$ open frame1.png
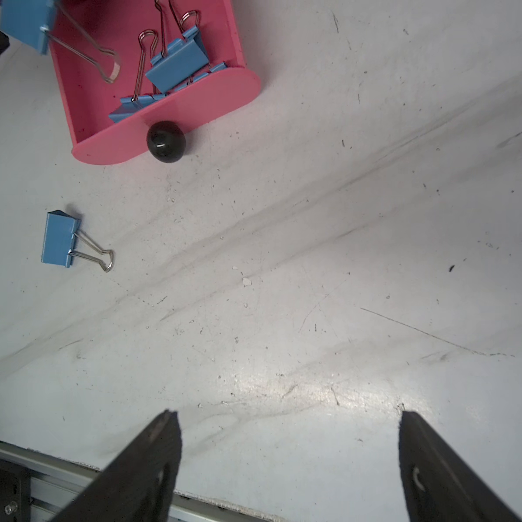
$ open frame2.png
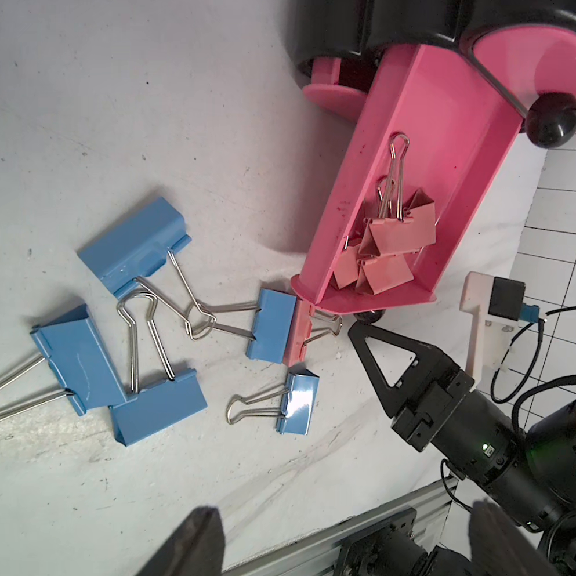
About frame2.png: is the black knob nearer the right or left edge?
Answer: Right
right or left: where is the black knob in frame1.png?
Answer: Left
